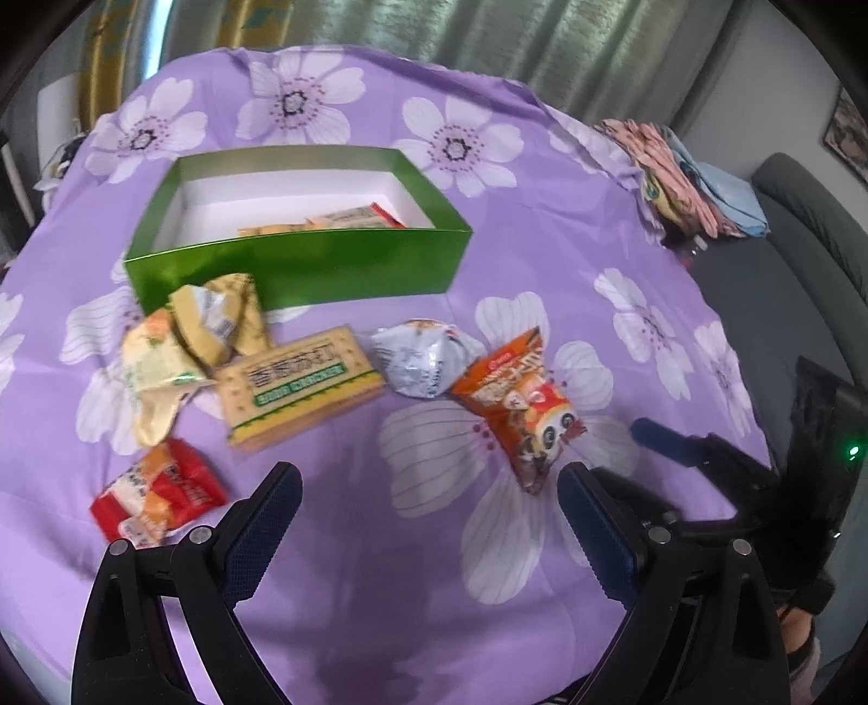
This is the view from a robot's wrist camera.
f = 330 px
So how far away from us is the green box in this picture? A rough figure will do. ~22 centimeters.
Ignore everything else; how wide is the silver packet at pixel [420, 358]? A rough figure will do. ~5 centimeters.
Of the silver packet at pixel [420, 358] and the red packet at pixel [157, 491], which has the smaller depth? The red packet.
what's the real distance the silver packet at pixel [420, 358] to the green box at pixel [304, 266]
A rough figure will do. ~11 centimeters.
Checking: how far is the cracker pack from my camera right now? A rough figure will do. ~19 centimeters.
What depth does the camera see the purple flowered cloth at? A rough figure will do. ~40 centimeters.
